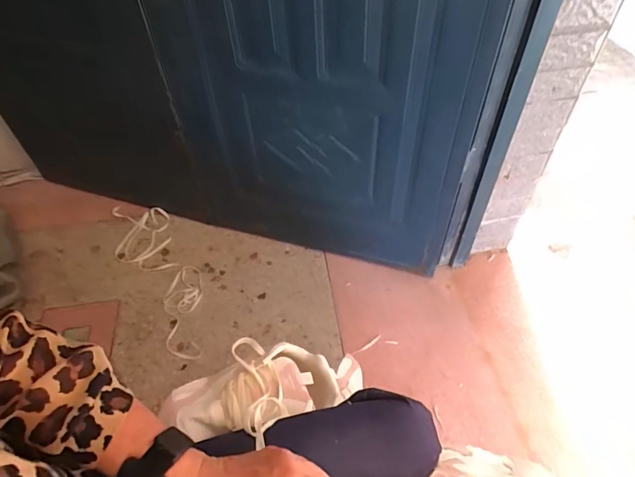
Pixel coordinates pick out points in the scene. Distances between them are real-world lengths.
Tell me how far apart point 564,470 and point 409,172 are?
27.41 inches

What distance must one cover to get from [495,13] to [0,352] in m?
0.729

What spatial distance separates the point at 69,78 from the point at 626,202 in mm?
1622

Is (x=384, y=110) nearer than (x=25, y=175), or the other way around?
(x=384, y=110)

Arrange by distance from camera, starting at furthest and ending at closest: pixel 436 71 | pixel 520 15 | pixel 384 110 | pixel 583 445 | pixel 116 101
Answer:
pixel 116 101
pixel 583 445
pixel 384 110
pixel 436 71
pixel 520 15

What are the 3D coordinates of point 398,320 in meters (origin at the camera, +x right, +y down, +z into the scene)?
(0.196, 0.197, 1.042)

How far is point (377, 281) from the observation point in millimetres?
1108

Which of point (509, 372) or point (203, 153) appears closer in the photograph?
point (509, 372)

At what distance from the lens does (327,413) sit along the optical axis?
18.89 inches

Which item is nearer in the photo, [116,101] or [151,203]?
[116,101]

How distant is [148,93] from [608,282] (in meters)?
1.284

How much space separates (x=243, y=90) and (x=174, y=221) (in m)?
0.489

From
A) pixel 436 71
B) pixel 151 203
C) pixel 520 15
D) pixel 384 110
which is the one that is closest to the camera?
pixel 520 15

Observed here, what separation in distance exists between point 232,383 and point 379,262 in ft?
2.175

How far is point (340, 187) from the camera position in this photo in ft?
3.318

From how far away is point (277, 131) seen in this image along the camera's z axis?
951mm

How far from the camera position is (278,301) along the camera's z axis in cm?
108.6

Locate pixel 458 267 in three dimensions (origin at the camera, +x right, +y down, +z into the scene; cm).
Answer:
(37.5, 7.7, 114.7)

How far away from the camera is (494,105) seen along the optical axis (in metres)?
0.779

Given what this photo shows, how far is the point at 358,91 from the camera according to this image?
0.791 m

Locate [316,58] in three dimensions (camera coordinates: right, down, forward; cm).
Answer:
(-0.2, -32.1, 77.0)

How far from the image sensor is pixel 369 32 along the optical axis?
2.398 feet

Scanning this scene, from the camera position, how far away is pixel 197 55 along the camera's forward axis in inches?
35.93
